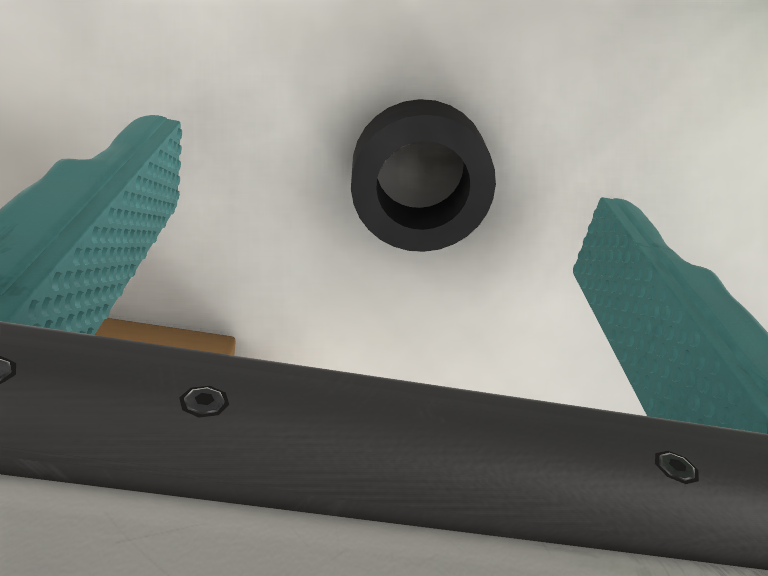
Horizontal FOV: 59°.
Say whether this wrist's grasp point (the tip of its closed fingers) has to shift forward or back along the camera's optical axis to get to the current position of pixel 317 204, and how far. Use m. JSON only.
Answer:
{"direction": "forward", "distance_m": 0.023}

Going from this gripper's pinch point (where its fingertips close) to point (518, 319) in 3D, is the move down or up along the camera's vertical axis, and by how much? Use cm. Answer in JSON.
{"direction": "down", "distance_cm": 3.4}

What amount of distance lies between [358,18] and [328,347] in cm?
10.7

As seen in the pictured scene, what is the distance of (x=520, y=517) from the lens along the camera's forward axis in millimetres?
63

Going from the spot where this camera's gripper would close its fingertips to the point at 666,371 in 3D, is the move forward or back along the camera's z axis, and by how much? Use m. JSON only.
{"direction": "back", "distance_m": 0.049}

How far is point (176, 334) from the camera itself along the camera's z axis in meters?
0.225

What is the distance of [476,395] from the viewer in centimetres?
7.8

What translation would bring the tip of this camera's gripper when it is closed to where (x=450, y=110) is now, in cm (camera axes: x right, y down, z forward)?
(1.7, -2.5, 0.3)

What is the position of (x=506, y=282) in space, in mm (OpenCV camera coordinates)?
(40, -2, 222)

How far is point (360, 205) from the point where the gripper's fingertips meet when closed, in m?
0.010

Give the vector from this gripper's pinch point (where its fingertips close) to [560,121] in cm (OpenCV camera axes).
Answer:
(4.9, -2.4, 1.2)

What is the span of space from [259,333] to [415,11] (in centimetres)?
11.3

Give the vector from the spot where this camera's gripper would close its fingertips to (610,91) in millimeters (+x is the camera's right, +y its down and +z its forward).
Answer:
(62, -32, 8)

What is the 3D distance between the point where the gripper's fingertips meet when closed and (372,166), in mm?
10

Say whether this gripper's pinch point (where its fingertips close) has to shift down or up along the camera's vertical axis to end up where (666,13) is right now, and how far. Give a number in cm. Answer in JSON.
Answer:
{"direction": "up", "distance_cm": 5.0}

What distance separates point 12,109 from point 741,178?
0.213 meters

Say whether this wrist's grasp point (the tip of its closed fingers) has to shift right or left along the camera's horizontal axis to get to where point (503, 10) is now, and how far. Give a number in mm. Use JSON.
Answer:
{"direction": "right", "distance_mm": 30}

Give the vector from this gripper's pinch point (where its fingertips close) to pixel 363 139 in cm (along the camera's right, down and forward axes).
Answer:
(-0.7, -1.7, 0.4)

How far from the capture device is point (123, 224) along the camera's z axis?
137 millimetres

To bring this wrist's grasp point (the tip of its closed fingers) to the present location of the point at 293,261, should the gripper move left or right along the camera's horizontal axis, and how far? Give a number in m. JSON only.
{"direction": "left", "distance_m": 0.030}
